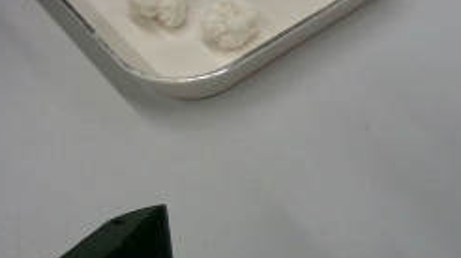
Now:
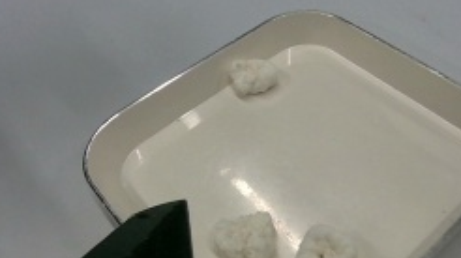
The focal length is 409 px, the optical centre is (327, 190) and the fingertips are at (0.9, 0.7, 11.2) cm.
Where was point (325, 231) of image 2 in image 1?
out of view
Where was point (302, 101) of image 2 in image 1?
out of view
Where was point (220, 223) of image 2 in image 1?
out of view
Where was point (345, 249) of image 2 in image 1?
[246, 12]
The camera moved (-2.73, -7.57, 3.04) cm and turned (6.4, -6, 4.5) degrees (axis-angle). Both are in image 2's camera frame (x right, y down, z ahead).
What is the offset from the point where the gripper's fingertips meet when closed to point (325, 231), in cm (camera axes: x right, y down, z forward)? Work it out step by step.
Match in image 1: out of view, so can't triangulate
Depth ~ 15.5 cm
Right of the camera = (x - centre x) * depth / focal length = (325 - 327) * 15.5 / 409 = -0.1 cm
Down from the camera = (y - centre y) * depth / focal length = (231 - 190) * 15.5 / 409 = 1.6 cm
Offset = (right, down, depth) - fingertips = (-0.1, 1.6, 15.5) - (0.9, 0.7, 11.2) = (-1.0, 0.9, 4.3) cm
Would closing now pinch that exact spot? no
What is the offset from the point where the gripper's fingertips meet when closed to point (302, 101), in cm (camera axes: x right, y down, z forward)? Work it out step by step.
Match in image 1: out of view, so can't triangulate
Depth ~ 21.2 cm
Right of the camera = (x - centre x) * depth / focal length = (302 - 327) * 21.2 / 409 = -1.3 cm
Down from the camera = (y - centre y) * depth / focal length = (101 - 190) * 21.2 / 409 = -4.6 cm
Offset = (right, down, depth) - fingertips = (-1.3, -4.6, 21.2) - (0.9, 0.7, 11.2) = (-2.2, -5.3, 10.0) cm
Would closing now pinch that exact spot? no
